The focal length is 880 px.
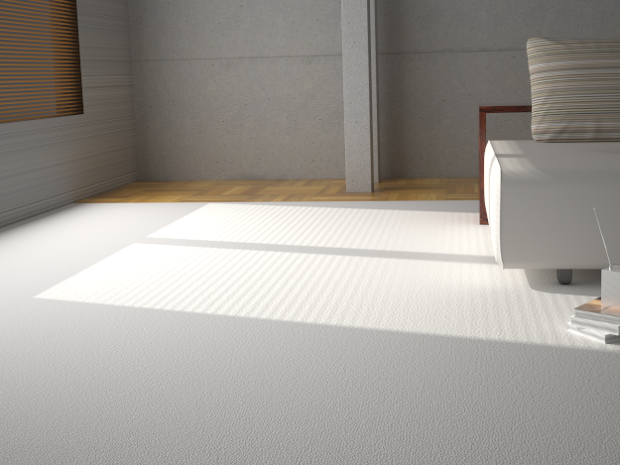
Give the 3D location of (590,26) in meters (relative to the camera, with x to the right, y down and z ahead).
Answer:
(2.36, -1.74, 7.21)

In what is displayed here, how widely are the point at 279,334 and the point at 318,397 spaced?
65 cm

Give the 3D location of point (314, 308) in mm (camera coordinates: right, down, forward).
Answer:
(21, 305, 3540)

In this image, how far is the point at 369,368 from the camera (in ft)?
9.23

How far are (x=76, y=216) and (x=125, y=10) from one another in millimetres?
2493

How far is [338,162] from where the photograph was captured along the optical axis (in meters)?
7.78

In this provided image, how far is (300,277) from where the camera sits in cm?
410

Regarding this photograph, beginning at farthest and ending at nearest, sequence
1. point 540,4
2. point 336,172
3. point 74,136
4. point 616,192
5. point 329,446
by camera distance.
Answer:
point 336,172 → point 540,4 → point 74,136 → point 616,192 → point 329,446

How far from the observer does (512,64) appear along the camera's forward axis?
290 inches

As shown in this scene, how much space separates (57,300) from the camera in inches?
151

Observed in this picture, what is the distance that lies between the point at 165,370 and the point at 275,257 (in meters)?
1.73

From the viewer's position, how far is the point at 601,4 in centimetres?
716

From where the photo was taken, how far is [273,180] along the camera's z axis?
25.6ft

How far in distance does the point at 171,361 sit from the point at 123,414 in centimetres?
46

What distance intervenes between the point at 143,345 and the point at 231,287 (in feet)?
2.80

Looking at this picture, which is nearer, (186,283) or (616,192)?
(616,192)

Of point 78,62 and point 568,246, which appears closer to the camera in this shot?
point 568,246

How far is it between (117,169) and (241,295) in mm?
4169

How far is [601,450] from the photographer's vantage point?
215 centimetres

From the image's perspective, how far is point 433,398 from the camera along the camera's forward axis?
2.54 metres

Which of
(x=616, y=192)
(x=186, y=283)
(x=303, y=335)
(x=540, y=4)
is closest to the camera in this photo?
(x=303, y=335)

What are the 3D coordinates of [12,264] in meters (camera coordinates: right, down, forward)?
(-1.53, 0.16, 4.62)

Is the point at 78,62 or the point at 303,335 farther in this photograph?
the point at 78,62
